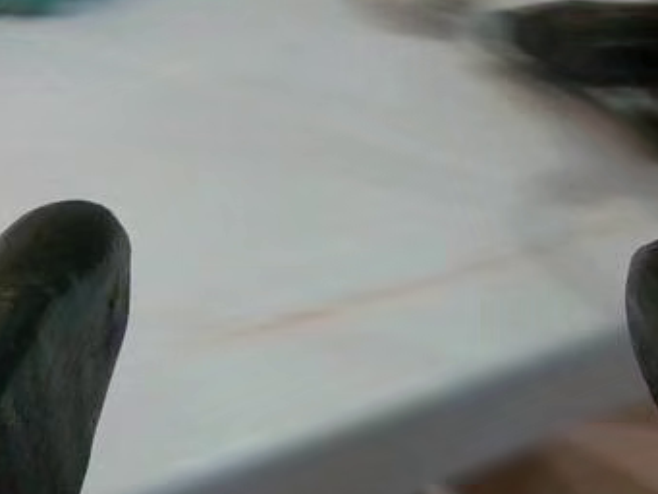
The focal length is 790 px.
* **distance between the surface at (595, 278) and the surface at (60, 350) (cm):** 16.3
* **distance from camera to the surface at (188, 450) (cm):** 15.4
* **the surface at (348, 269) distance from the surface at (633, 39) (cm):** 13.6
* **the surface at (60, 350) depth estimate (cm):** 7.6
* **the surface at (595, 278) depth (cm):** 20.8
* **deeper of the surface at (348, 269) and the surface at (633, 39):** surface at (633, 39)
